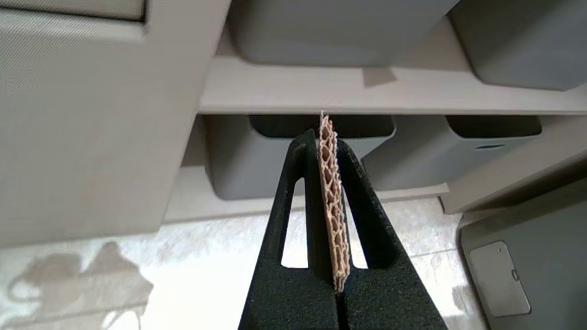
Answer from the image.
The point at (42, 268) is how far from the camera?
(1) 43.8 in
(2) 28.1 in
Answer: (2)
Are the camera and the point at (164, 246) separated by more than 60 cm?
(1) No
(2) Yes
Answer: (2)
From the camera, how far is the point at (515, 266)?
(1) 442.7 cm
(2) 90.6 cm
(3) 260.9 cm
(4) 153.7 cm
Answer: (2)
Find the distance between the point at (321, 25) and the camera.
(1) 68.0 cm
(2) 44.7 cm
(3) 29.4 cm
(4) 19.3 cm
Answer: (2)
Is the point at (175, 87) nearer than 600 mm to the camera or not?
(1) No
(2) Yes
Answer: (2)
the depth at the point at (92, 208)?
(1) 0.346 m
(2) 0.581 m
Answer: (2)
